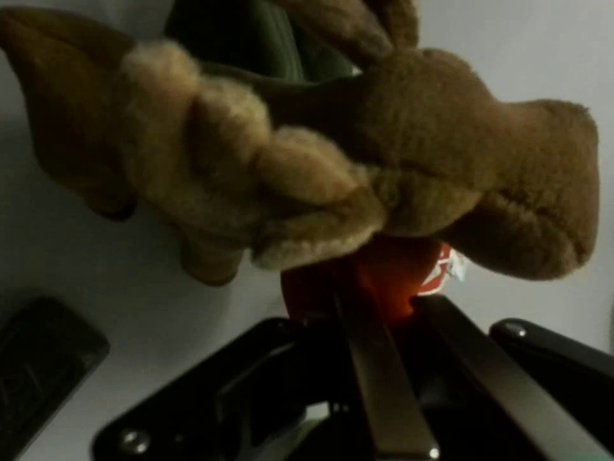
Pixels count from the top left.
The camera sees the round red toy at (402,259) at a depth of 126 mm.
The depth of the spot at pixel (380,104) is 102 mm.
In this photo, of the spot at pixel (469,150) and the spot at pixel (103,372), the one closer to the camera is the spot at pixel (469,150).
The distance between the camera and the spot at pixel (91,365) comes out to 253 mm.
